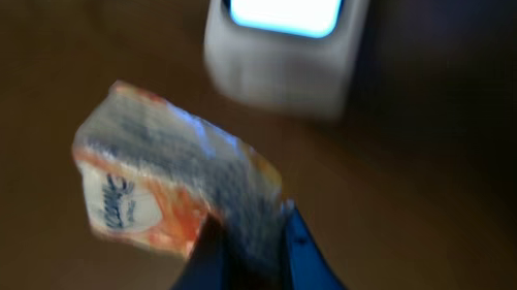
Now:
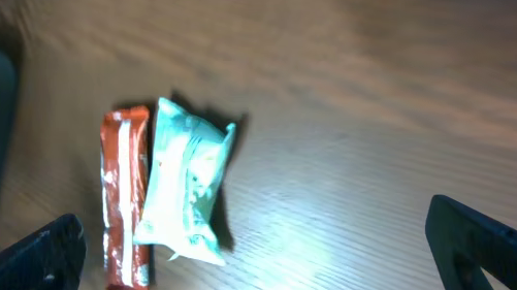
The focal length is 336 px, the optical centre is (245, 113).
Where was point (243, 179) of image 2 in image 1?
out of view
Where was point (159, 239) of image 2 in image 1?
out of view
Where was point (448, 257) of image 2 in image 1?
on the gripper
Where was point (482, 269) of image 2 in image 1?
on the gripper
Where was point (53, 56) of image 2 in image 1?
out of view
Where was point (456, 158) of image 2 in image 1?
out of view
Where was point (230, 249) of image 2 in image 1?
out of view
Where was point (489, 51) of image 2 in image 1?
out of view
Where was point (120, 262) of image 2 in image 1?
out of view
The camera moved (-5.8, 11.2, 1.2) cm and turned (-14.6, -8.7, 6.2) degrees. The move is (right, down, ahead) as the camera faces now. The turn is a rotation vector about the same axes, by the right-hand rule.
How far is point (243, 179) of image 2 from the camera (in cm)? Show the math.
Match in image 1: out of view, so can't triangulate
Depth ≈ 27.4 cm
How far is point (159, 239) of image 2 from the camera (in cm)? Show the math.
Match in image 1: out of view, so can't triangulate
Depth ≈ 26.7 cm
